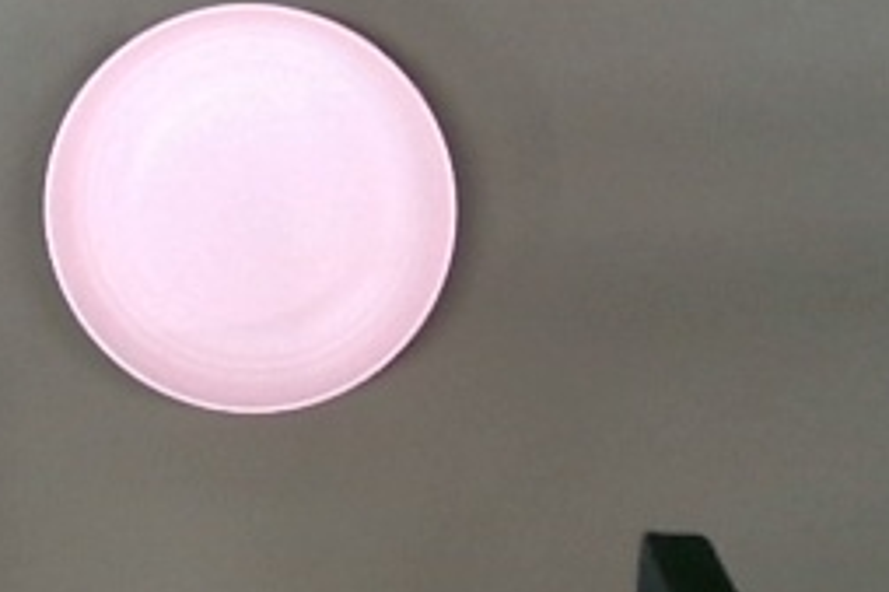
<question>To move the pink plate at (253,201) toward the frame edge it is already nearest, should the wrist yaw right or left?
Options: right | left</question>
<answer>right</answer>
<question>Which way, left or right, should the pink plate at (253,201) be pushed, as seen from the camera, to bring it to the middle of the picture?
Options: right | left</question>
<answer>right</answer>
